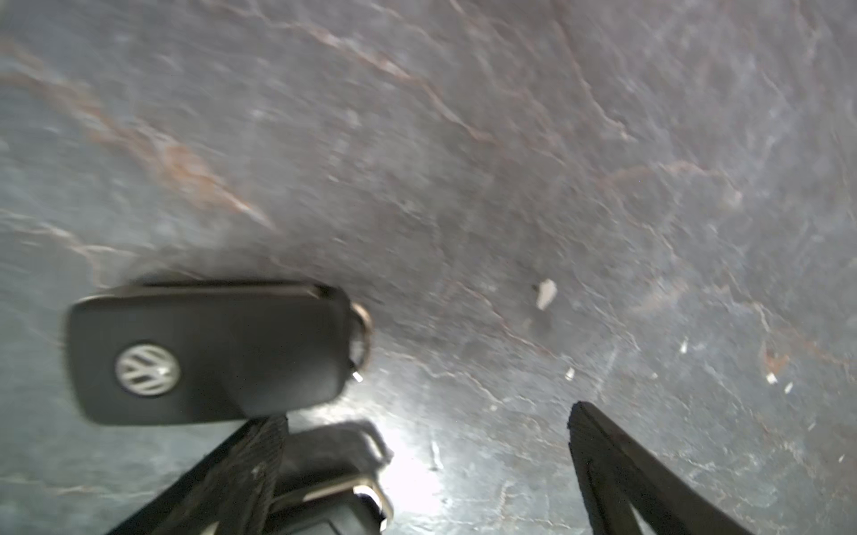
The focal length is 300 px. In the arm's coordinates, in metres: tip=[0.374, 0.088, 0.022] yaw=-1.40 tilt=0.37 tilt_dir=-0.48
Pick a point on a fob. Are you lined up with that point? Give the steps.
Fob: pixel (212, 351)
Going straight down, the gripper lands at: (421, 404)
Offset right in the picture ≈ -0.056 m
Offset up in the picture ≈ 0.032 m
Picture right, in the arm's axes = (cos(yaw), sin(yaw)) = (cos(-1.40), sin(-1.40)) = (0.170, -0.985)
Picture up, in the arm's axes = (-sin(yaw), cos(yaw)) = (0.985, 0.170)
Move = offset right × picture right + offset up × picture up = -0.056 × (0.170, -0.985) + 0.032 × (0.985, 0.170) = (0.022, 0.061) m
Goal = tip + move = (0.374, 0.088) + (0.022, 0.061) = (0.396, 0.149) m
Distance to move = √(0.022² + 0.061²) = 0.065 m
Lined up (within 0.02 m)? 0.065 ≥ 0.02, so no
